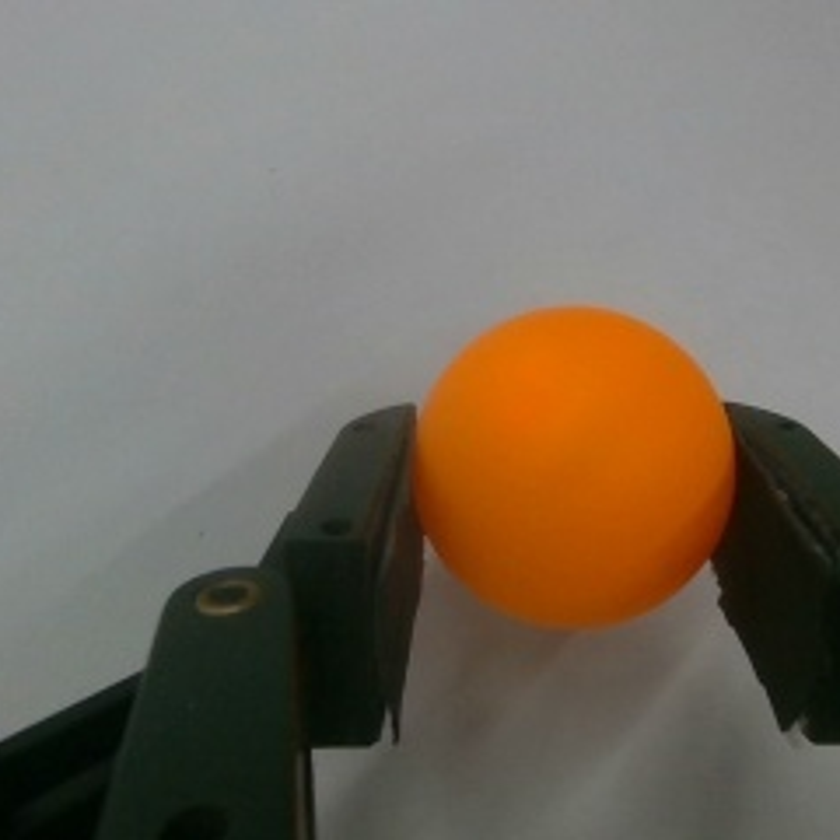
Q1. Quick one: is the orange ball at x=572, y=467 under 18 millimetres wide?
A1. no

